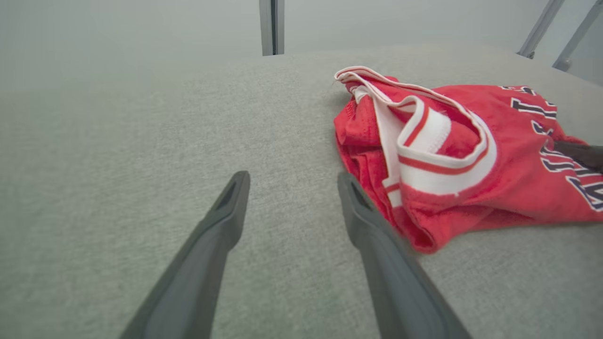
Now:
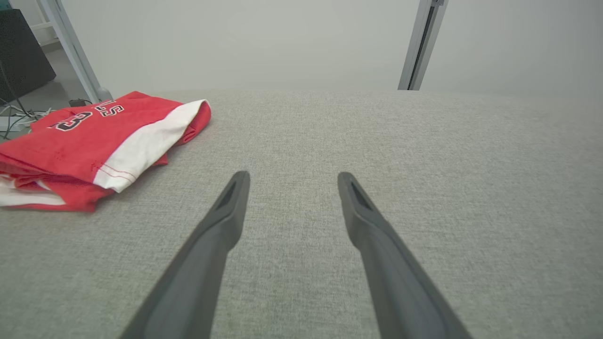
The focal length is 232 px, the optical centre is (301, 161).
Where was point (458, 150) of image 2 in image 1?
[272, 115]
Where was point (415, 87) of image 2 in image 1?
[279, 50]
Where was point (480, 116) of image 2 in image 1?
[308, 73]
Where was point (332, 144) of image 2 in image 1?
[116, 141]
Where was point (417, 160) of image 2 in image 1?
[221, 137]
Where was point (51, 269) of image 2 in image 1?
out of view
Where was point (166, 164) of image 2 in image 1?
out of view
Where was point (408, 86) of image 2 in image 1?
[273, 51]
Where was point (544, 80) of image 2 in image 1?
[389, 32]
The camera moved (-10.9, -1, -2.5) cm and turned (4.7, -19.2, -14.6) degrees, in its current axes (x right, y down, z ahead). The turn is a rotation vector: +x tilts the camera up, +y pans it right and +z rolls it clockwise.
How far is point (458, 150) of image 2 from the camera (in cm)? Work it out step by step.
Match in image 1: (272, 115)
Lens distortion: small
Without the rotation = (272, 115) rotated by (-4.7, 19.2, 14.6) degrees = (360, 138)
Disparity in x = 360 - 458 = -98 px
Pixels from centre = 360 - 301 = 59 px
Depth = (focal length * move right - pixels from centre * move ahead) / disparity = (232 * (-10.9) - 59 * (-2.5)) / (-98) = (-2528.8 - (-147.5)) / (-98) = -2381.3 / (-98) = 24.3 cm
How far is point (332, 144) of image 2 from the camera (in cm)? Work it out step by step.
Match in image 1: (116, 141)
Lens distortion: small
Without the rotation = (116, 141) rotated by (-4.7, 19.2, 14.6) degrees = (226, 133)
Disparity in x = 226 - 332 = -106 px
Pixels from centre = 226 - 301 = -75 px
Depth = (focal length * move right - pixels from centre * move ahead) / disparity = (232 * (-10.9) - (-75) * (-2.5)) / (-106) = (-2528.8 - 187.5) / (-106) = -2716.3 / (-106) = 25.6 cm
